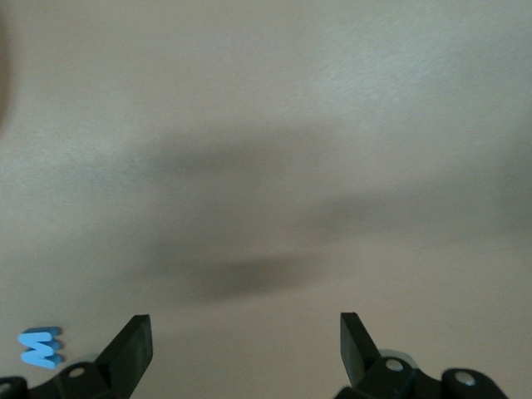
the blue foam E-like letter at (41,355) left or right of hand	left
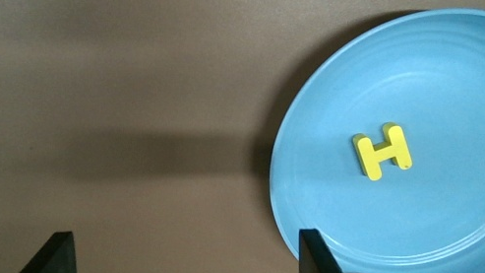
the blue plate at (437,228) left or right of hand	right
